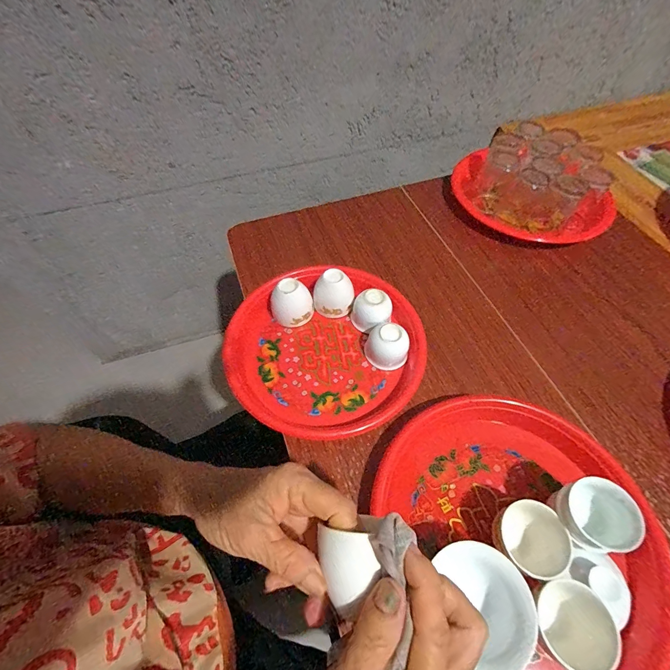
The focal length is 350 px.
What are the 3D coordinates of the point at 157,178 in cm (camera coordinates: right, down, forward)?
(-34.9, -30.7, 68.5)

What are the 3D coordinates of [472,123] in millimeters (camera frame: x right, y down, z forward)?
(319, -489, 810)

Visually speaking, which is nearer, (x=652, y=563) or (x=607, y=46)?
(x=652, y=563)

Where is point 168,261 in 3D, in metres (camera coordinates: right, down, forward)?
(-0.405, -0.179, 0.849)

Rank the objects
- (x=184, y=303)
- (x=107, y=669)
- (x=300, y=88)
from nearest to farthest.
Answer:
(x=107, y=669) → (x=300, y=88) → (x=184, y=303)

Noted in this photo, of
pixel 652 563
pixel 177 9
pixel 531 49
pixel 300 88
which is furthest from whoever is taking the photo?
pixel 531 49

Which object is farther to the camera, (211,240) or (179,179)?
(211,240)

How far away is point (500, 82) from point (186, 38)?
0.63m

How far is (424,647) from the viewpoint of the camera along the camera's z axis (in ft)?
0.59

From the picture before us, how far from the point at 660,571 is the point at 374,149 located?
80.8 cm

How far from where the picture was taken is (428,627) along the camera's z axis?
18.0 cm

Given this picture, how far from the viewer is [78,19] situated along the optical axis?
49.0 centimetres

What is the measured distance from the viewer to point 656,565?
297 millimetres

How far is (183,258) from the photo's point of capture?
0.85 metres

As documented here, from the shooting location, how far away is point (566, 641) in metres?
0.28

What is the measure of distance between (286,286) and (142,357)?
81.6cm

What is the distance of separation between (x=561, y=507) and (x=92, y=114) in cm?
83.5

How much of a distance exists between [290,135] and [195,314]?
0.56 metres

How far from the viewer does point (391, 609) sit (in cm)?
18.7

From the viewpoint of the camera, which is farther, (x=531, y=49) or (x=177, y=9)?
(x=531, y=49)

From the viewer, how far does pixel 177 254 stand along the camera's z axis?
2.761 ft

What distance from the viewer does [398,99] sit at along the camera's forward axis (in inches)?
28.07

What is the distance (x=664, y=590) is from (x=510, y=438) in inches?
6.14
